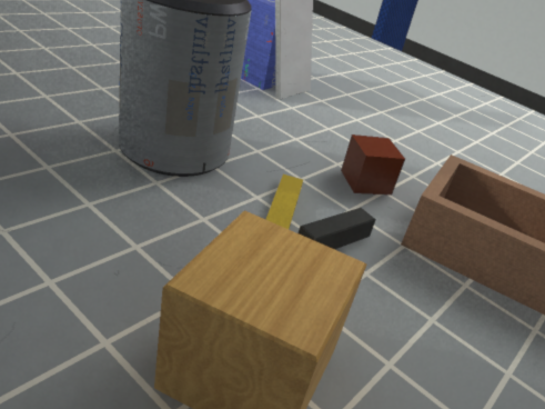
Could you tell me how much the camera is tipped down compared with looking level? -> ~33°
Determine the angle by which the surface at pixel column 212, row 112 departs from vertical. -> ~0°
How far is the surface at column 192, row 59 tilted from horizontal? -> ~90°
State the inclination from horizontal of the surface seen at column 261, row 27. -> ~90°
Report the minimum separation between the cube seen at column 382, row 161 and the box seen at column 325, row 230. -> ~4 cm
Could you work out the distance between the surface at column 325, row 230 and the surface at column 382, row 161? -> ~9 cm
